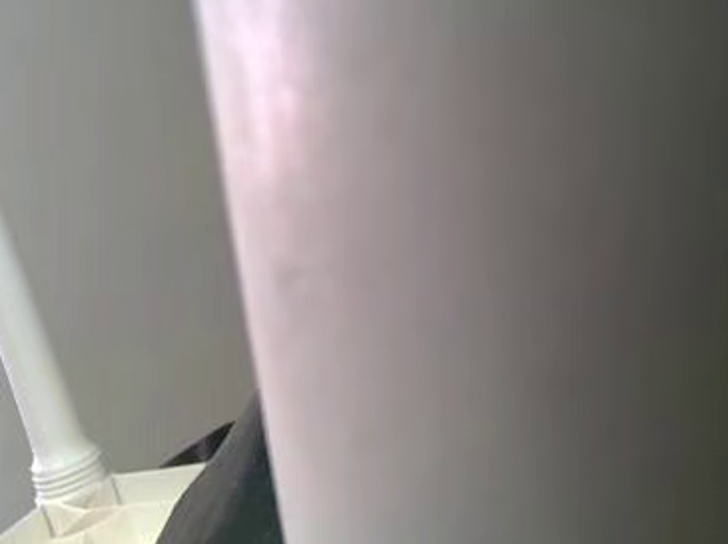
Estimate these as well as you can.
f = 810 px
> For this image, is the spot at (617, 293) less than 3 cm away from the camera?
Nope.
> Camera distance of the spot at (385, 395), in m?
It's roughly 0.058 m from the lens.
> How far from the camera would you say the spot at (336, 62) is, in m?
0.053 m.
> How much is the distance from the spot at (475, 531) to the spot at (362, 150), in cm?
About 2.8 cm apart.
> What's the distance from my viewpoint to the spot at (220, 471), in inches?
It's 2.9 in away.
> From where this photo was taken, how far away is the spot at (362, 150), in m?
About 0.054 m from the camera.
